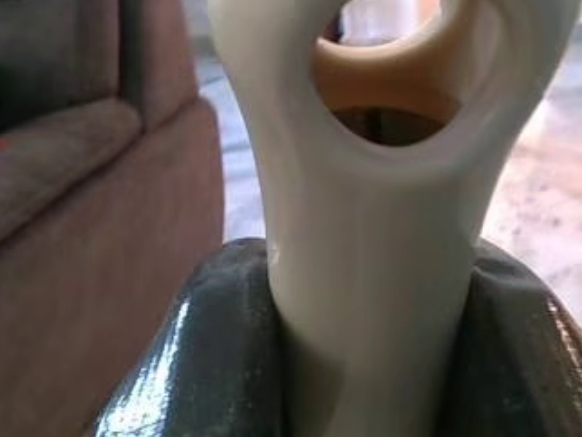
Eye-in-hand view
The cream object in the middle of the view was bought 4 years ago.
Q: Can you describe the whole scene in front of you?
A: A smooth, pale object with a rounded hole fills the middle of my view, with shiny dark parts on both sides of its lower end. Behind it on the left is soft, brownish furniture, and the background on the right is pale and brightly lit.
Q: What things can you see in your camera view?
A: I can see a cream object with an opening near its top, glossy dark gripper parts, and a reddish-brown upholstered piece of furniture.
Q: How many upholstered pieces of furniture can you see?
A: I can see one upholstered piece of furniture.
Q: Work out how far point (445, 71) is from the camera's viewpoint. No need to be exact.
A: around 3 inches
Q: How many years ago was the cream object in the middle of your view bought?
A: It was bought 4 years ago.
Q: Has point (275, 109) got more than 1 inch of space between it and the camera?
A: yes
